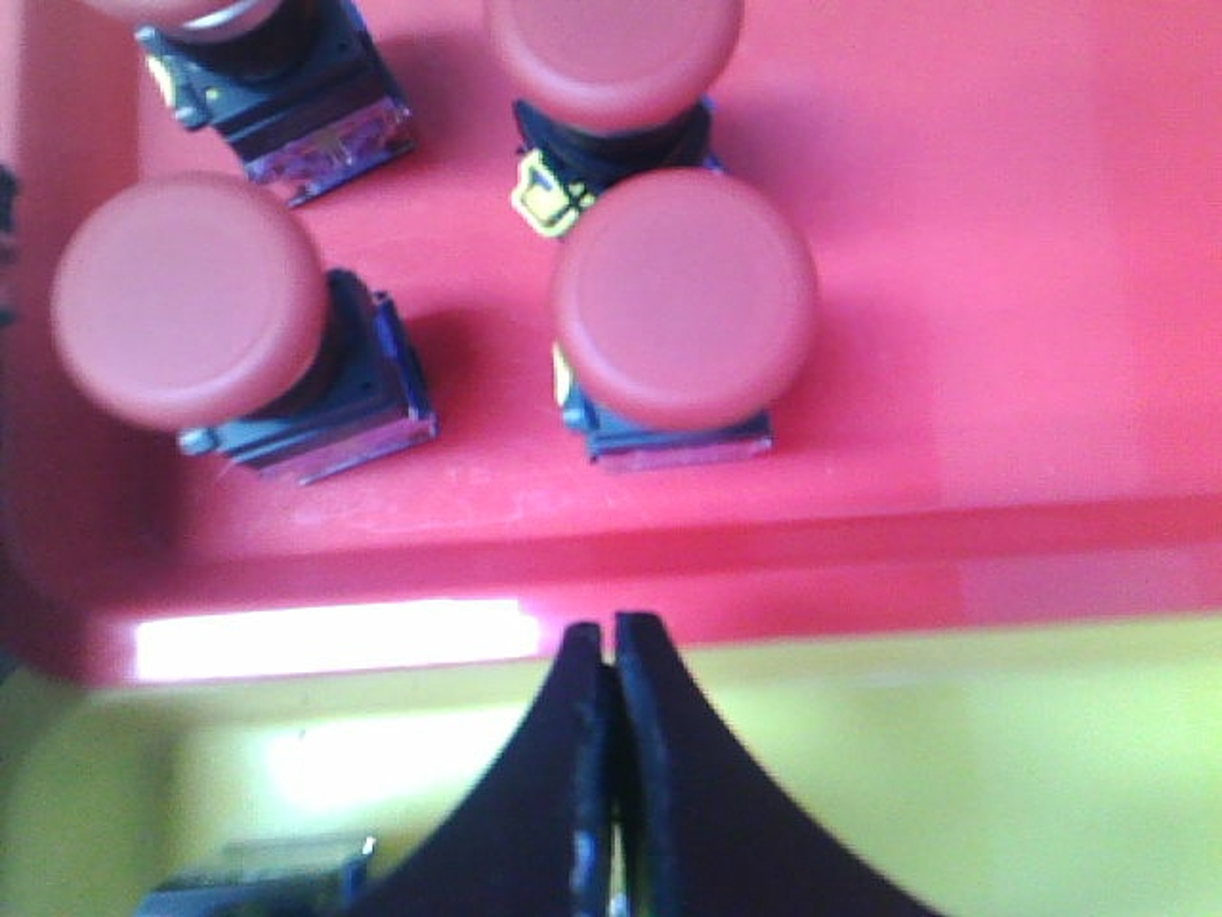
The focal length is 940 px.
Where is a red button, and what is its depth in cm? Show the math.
Position in the image: (684, 285)
Edges: (552, 299), (814, 299)
Size in the image = 814 - 552 = 262 px
Actual size ≈ 3.7 cm
Distance from the camera = focal length × actual size / size in the image = 940 × 3.7 / 262 = 13.3 cm
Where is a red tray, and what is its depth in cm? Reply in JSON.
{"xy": [999, 453], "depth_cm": 20.3}
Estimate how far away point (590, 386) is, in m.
0.132
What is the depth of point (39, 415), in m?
0.185
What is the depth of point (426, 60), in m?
0.220
